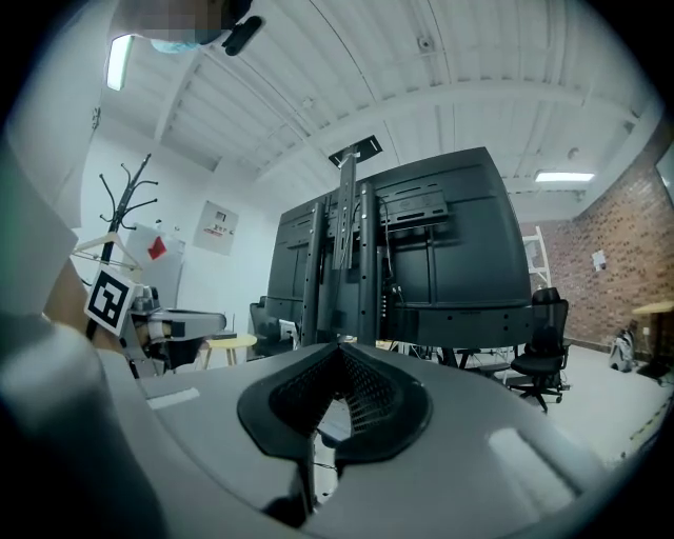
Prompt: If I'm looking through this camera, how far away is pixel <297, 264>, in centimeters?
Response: 78.6

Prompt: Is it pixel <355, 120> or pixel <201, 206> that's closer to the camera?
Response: pixel <355, 120>

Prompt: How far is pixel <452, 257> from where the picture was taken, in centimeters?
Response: 40.0

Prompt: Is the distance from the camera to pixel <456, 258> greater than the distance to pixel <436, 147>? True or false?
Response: false

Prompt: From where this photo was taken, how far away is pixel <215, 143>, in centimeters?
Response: 143.4

